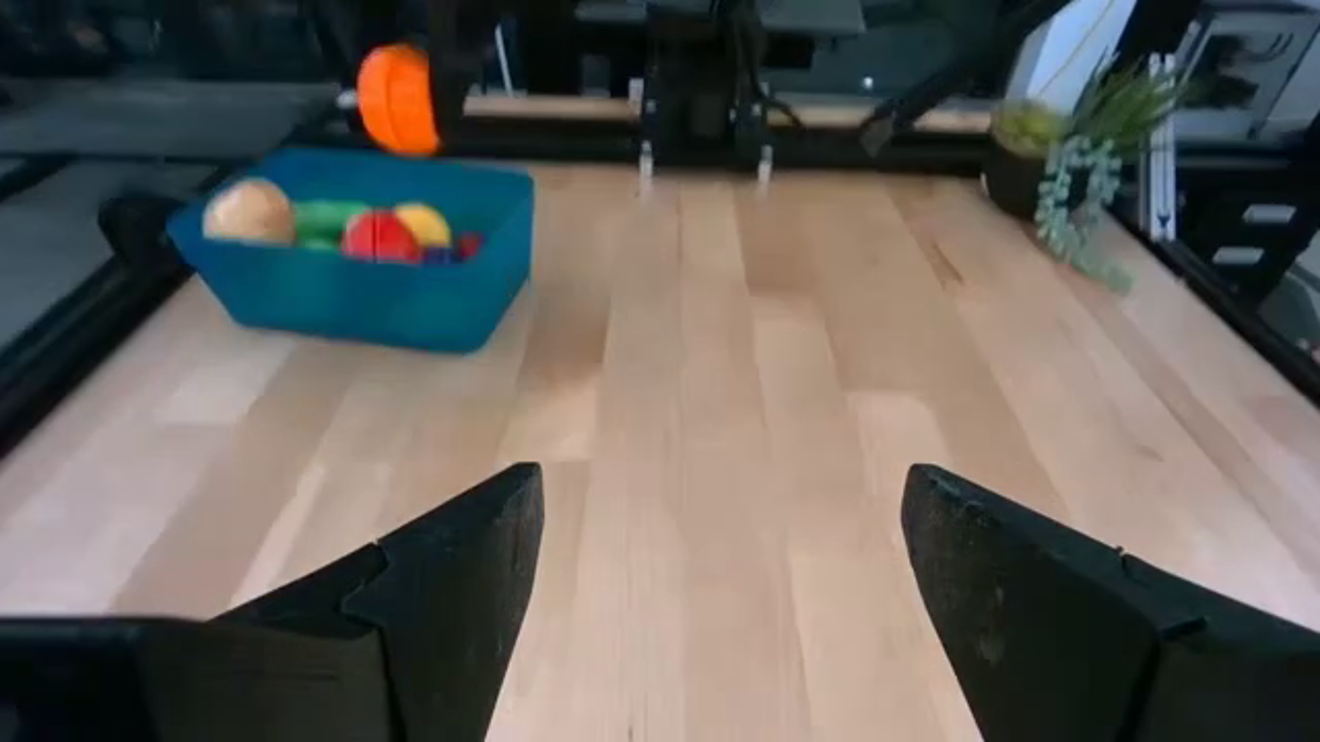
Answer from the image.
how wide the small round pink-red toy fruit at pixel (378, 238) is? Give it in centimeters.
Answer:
About 3.6 centimeters.
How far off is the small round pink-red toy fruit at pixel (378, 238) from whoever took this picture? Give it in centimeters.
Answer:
Somewhere near 36.8 centimeters.
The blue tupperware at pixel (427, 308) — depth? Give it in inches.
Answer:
I'd say 14.6 inches.
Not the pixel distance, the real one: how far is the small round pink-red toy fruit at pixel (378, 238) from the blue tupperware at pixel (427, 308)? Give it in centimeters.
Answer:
approx 4.7 centimeters
